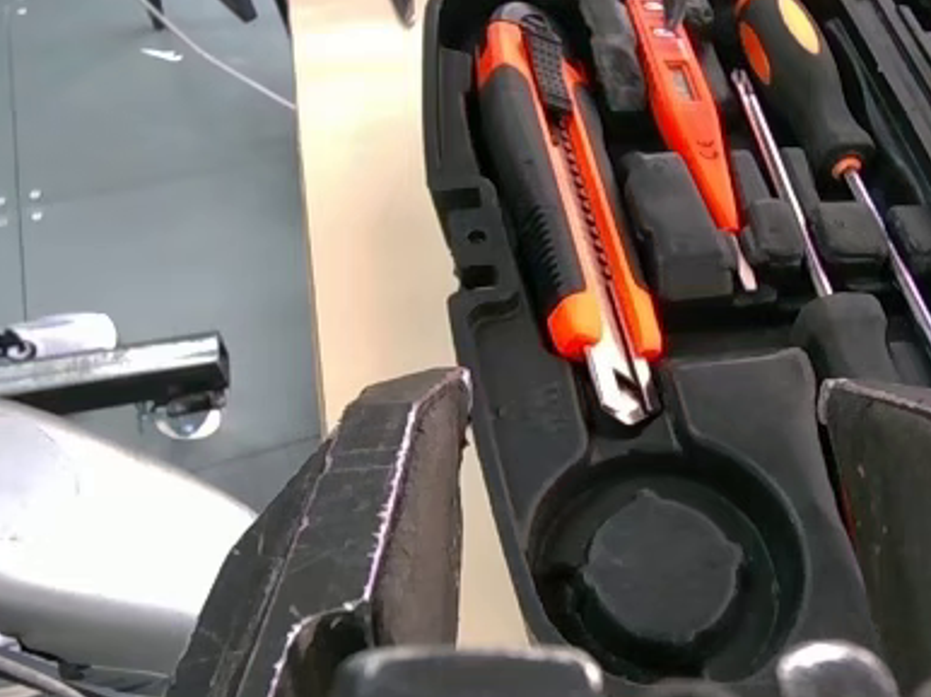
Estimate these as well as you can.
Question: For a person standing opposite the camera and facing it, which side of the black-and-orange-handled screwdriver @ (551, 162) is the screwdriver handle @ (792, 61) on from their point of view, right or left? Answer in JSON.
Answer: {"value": "left"}

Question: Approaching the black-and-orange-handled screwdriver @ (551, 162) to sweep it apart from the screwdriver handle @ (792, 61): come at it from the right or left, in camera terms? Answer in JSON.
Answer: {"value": "right"}

